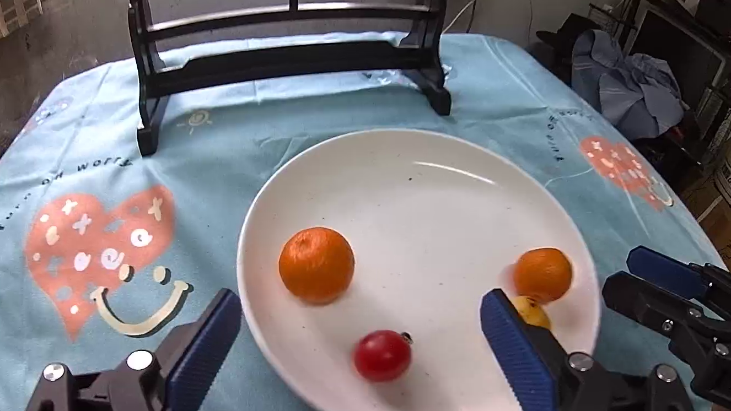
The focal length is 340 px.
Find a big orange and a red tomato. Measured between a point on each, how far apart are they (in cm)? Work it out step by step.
Big orange: pixel (318, 256), depth ≈ 19.3 cm
Red tomato: pixel (382, 355), depth ≈ 16.3 cm
Difference in the image plane ≈ 6.0 cm
Depth difference = 19.3 - 16.3 = 3.0 cm
Distance = sqrt(difference in the image plane^2 + depth difference^2) = sqrt(6.0^2 + 3.0^2) = 6.7 cm
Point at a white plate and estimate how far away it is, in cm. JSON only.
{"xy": [434, 216], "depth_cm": 27.3}
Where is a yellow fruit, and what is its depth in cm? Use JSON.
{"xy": [529, 308], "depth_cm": 18.0}
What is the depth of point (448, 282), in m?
0.231
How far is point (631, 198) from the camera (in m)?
0.307
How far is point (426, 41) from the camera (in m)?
0.393
